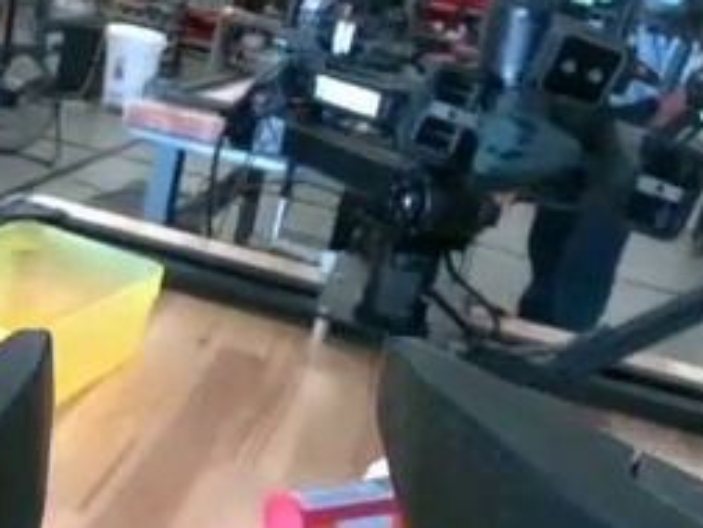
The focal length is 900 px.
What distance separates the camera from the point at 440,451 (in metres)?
0.094

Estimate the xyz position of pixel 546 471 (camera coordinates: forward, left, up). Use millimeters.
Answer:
(78, -15, -16)

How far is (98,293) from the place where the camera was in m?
0.656

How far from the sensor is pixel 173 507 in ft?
1.584

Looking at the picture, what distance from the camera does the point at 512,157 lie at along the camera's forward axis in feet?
1.977

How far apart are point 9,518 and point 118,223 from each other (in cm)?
86.1

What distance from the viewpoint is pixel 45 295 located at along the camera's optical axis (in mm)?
665

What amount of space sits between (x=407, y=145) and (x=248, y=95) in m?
0.326

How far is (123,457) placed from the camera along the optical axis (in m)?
0.516

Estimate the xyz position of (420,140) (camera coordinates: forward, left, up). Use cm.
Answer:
(62.8, -4.4, 8.4)

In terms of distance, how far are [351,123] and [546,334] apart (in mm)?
265

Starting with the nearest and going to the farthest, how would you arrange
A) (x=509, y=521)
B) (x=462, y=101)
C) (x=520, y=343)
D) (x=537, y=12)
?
(x=509, y=521), (x=462, y=101), (x=537, y=12), (x=520, y=343)

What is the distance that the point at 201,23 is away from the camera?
201.25 inches

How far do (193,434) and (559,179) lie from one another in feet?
0.946

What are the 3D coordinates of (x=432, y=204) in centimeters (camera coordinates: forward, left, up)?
(74.5, -6.0, 4.8)

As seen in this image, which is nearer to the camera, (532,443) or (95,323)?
(532,443)

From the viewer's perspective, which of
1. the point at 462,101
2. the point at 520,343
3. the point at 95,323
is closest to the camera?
the point at 95,323

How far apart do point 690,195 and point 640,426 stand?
0.219 m

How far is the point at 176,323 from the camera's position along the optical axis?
72.9 centimetres

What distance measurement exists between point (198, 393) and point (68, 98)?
17.963ft

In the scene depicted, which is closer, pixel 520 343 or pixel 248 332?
pixel 248 332

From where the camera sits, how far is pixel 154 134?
1.874 m
